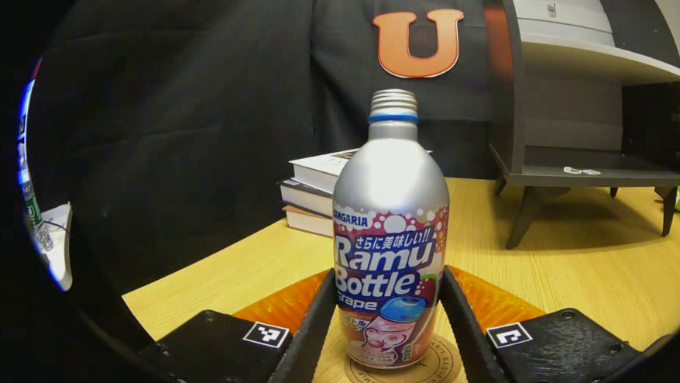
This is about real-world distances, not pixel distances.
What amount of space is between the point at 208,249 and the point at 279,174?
38.7 cm

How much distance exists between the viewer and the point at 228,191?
2.367 ft

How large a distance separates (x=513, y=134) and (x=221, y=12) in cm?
85.4

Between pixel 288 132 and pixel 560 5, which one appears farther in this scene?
pixel 288 132

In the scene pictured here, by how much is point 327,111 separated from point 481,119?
49.8 centimetres

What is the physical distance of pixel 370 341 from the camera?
11.7 centimetres

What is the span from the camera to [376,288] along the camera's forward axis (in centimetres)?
10.8

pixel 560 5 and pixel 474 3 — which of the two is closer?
pixel 560 5

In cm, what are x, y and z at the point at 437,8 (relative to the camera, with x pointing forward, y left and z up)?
(55.3, -28.1, 67.8)

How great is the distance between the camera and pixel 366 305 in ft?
0.367

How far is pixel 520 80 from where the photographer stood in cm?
20.5

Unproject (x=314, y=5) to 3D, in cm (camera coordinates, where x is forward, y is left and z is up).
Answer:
(67.6, 14.9, 76.8)

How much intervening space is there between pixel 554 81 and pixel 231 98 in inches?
32.60

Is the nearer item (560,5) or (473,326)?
(473,326)

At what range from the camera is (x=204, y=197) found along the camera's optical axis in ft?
2.272

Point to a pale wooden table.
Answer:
[599,269]

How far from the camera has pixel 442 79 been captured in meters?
0.603

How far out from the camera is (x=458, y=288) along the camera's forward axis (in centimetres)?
10.8
